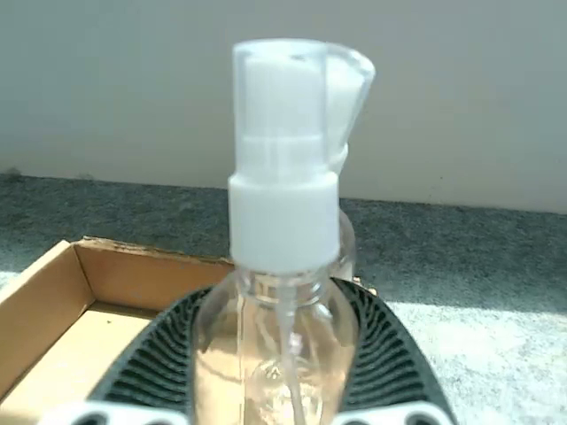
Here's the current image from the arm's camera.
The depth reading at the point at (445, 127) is 28.4 centimetres.
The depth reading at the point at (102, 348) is 19.0 centimetres.
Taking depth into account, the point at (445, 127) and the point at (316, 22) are 11.5 centimetres apart.
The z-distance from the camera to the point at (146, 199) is 30.8 centimetres.
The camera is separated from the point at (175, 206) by 30.0 centimetres.
